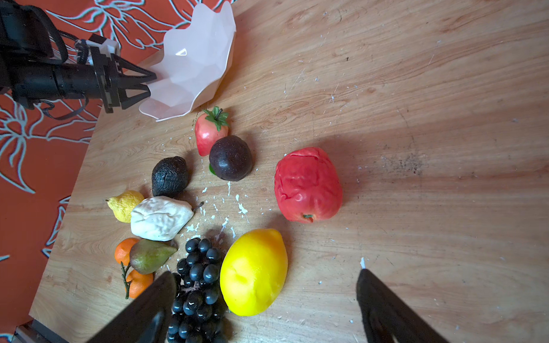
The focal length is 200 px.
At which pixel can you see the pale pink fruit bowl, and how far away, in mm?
(194, 61), 459 mm

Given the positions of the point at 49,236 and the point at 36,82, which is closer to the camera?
the point at 36,82

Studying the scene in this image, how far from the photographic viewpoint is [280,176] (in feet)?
0.68

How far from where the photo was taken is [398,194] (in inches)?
8.29

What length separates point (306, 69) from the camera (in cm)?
31.2

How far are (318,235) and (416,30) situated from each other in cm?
26.3

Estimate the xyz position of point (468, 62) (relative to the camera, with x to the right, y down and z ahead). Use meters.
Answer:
(0.204, -0.107, 0.215)

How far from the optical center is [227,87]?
1.287ft

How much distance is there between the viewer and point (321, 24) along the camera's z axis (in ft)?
1.07

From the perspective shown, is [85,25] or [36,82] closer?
[36,82]

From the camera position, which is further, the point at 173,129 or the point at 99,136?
the point at 99,136

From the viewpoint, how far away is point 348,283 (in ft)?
0.68

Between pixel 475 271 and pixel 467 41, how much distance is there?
0.719 feet

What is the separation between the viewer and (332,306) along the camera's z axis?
20.9 cm

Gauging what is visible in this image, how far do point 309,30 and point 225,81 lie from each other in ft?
0.59

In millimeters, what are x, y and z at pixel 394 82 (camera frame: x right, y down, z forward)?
(145, -101, 244)

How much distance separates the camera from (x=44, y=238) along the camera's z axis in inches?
22.71

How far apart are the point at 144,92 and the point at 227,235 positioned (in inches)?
14.44
